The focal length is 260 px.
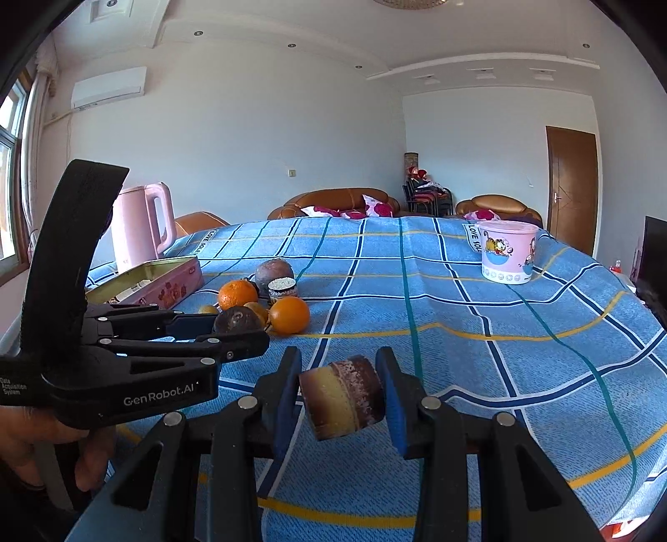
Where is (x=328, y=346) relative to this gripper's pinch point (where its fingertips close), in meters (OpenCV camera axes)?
(-0.008, 0.015, 0.087)

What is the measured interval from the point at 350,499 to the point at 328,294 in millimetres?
247

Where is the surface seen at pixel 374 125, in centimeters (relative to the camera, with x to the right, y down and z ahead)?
(60.6, -261.0, 351.8)

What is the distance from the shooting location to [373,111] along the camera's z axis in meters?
3.44

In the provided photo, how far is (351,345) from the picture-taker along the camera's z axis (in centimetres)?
21.2

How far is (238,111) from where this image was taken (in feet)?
7.01

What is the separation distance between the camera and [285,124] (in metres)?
2.56

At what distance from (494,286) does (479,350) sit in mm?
164

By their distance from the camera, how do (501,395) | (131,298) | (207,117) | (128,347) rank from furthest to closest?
1. (207,117)
2. (131,298)
3. (501,395)
4. (128,347)

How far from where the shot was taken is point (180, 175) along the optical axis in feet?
6.43

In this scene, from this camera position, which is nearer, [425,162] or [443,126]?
[443,126]

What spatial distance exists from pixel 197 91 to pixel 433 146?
3.77 metres

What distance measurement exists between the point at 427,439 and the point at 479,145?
14.906 ft

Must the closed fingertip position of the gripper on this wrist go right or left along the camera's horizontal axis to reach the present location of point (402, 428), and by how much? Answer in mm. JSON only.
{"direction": "right", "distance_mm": 19}

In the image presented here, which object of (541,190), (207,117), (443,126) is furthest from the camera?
(443,126)

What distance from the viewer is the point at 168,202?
47.6cm

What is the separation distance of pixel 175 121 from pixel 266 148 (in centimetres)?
109.5

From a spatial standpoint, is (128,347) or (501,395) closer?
(128,347)

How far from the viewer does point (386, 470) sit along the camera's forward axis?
105 millimetres

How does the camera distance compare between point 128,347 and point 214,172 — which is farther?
point 214,172

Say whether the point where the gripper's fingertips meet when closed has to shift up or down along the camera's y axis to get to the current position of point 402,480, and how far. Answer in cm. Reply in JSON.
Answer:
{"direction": "down", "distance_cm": 6.0}

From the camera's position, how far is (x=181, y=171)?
6.409 ft

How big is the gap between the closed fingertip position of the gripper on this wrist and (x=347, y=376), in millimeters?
33

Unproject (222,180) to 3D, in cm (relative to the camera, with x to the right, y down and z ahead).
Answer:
(-116.6, -109.5, 227.6)

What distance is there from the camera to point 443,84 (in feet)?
9.90

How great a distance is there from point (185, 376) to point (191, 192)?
2601 millimetres

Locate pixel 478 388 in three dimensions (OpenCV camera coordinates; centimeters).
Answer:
(9.9, 7.1, 14.9)
